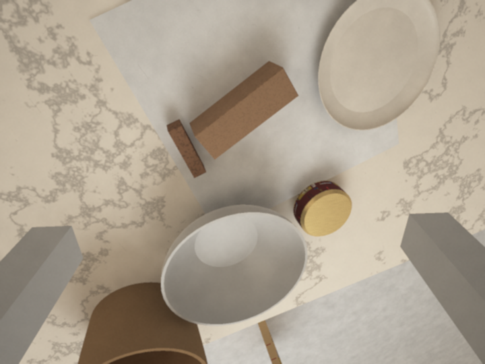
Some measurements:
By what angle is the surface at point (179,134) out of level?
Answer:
0 degrees
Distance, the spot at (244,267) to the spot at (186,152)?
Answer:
22.9 centimeters
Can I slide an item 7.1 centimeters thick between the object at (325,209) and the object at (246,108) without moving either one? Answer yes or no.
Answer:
Yes
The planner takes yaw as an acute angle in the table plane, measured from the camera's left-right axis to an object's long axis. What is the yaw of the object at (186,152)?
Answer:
69 degrees
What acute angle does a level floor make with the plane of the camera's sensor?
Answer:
34 degrees
